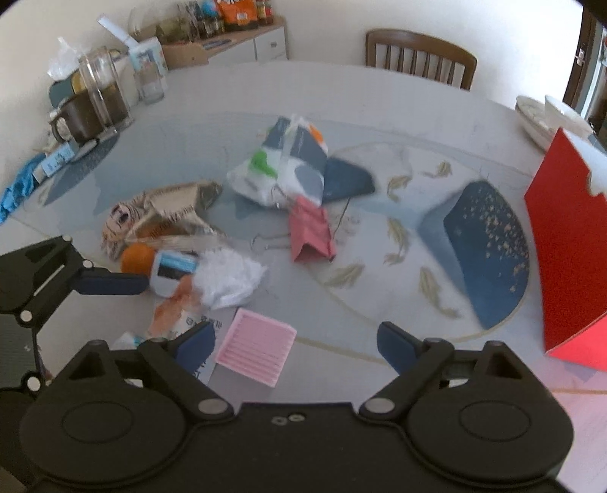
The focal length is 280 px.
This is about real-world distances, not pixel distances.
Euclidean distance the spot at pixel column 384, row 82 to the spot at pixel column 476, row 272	42.8 cm
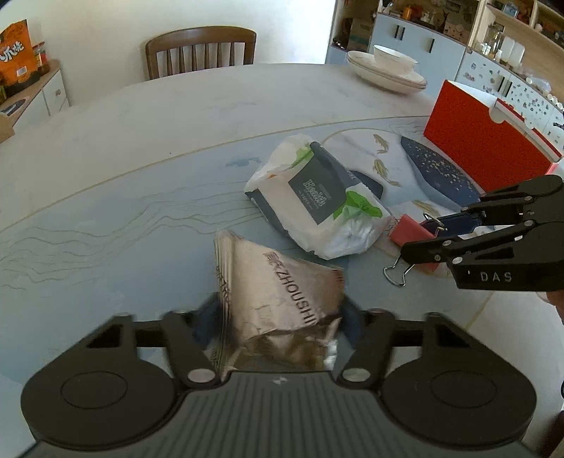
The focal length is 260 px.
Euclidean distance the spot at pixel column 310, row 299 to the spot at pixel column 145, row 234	14.7 cm
